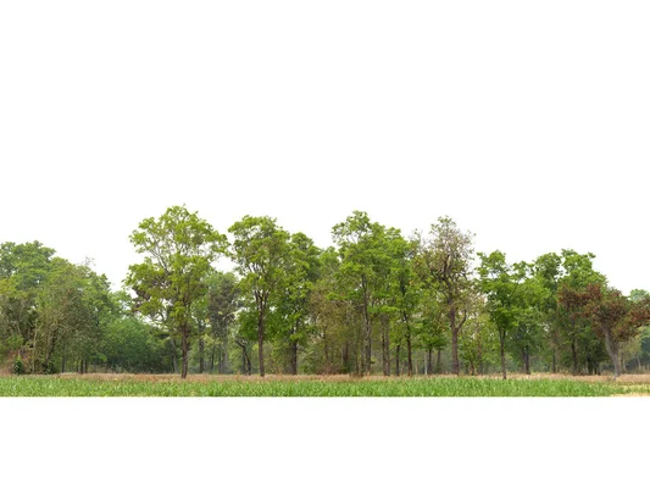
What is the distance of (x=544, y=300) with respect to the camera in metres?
61.1

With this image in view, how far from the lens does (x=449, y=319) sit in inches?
2039

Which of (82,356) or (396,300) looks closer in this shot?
(396,300)

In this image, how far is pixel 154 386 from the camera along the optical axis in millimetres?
30889

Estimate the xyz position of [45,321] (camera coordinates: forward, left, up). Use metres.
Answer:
(54.04, 31.06, -8.62)

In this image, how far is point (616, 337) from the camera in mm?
44152

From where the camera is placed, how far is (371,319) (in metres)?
51.8

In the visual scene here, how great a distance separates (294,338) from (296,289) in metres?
5.23

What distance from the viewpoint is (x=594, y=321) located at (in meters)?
45.3

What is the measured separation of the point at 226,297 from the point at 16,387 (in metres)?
43.7

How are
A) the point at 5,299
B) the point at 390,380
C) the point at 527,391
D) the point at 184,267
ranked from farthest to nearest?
the point at 5,299
the point at 184,267
the point at 390,380
the point at 527,391

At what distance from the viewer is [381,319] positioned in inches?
2097

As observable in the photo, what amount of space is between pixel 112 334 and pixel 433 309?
47402mm

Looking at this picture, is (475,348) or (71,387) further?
(475,348)

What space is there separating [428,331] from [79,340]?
41.6 metres

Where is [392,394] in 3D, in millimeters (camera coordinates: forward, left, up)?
(26620, -3681, -8263)

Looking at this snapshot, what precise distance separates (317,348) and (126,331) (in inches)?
1422

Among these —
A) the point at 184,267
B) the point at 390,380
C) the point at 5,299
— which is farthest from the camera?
the point at 5,299

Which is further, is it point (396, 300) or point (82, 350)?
point (82, 350)

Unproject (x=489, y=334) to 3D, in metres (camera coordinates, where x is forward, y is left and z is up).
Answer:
(67.59, -22.94, -12.66)

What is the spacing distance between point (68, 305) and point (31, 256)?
751 inches

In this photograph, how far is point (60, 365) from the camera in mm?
72552

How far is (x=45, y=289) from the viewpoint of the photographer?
55.8 meters
